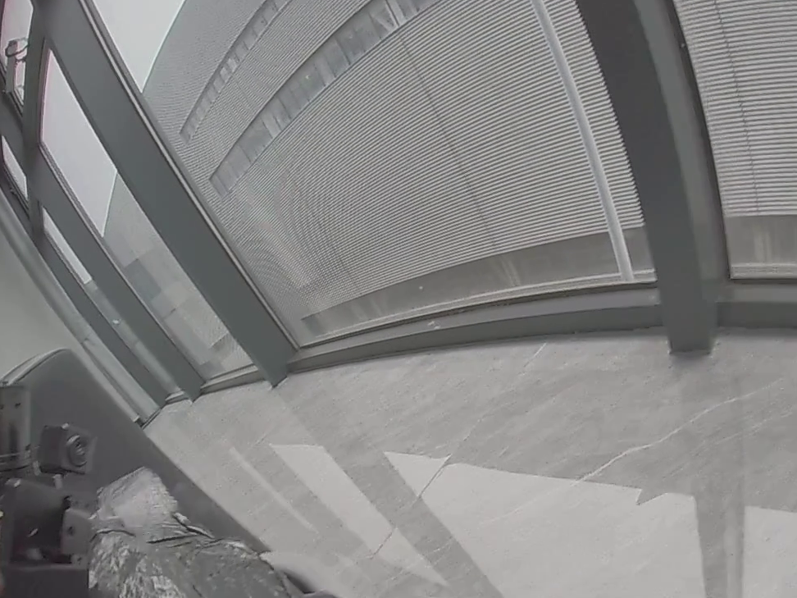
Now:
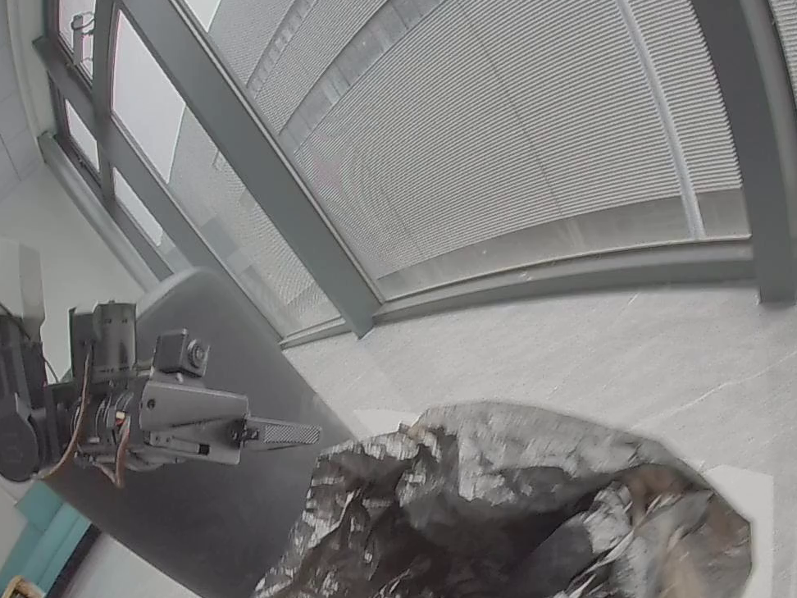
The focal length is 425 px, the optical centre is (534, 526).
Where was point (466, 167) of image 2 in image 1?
[370, 211]
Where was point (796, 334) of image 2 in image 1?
[710, 387]
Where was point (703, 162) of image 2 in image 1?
[611, 199]
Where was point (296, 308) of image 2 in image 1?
[219, 351]
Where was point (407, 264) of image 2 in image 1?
[320, 311]
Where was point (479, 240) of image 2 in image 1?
[388, 287]
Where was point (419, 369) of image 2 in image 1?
[324, 427]
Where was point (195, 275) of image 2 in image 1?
[39, 363]
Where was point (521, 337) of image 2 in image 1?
[424, 393]
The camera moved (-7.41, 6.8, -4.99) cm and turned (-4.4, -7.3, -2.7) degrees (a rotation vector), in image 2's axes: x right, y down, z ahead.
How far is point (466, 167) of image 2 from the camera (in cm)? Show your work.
In image 1: (370, 211)
Lens distortion: too large to triangulate
Estimated depth ≈ 82.9 cm
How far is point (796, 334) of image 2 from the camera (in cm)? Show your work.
In image 1: (710, 387)
Lens distortion: too large to triangulate
Estimated depth ≈ 51.8 cm
